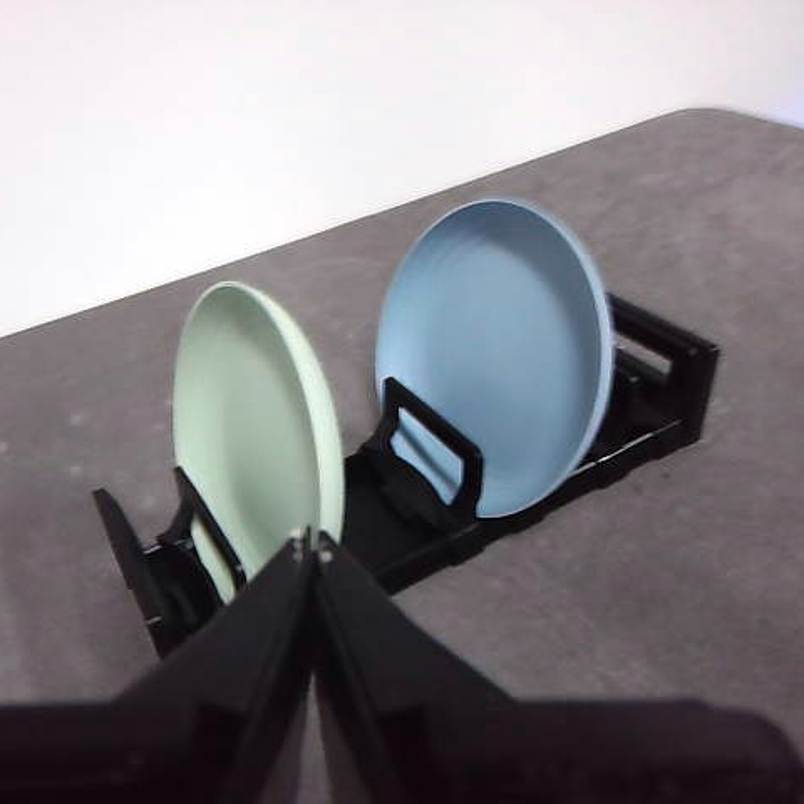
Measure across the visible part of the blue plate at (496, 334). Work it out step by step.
Actual span ≈ 17.7 cm
Edge pixels: (417, 241), (587, 449)
Span in pixels = √((587 - 417)² + (449 - 241)²) = 269 px
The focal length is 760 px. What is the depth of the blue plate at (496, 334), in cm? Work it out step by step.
Distance = focal length × actual span / span in pixels = 760 × 17.7 / 269 = 50.0 cm
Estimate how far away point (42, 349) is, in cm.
75.6
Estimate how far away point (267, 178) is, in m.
0.840
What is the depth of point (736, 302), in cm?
67.3
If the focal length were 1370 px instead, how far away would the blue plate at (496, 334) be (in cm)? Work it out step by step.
Distance = focal length × actual span / span in pixels = 1370 × 17.7 / 269 = 90.1 cm
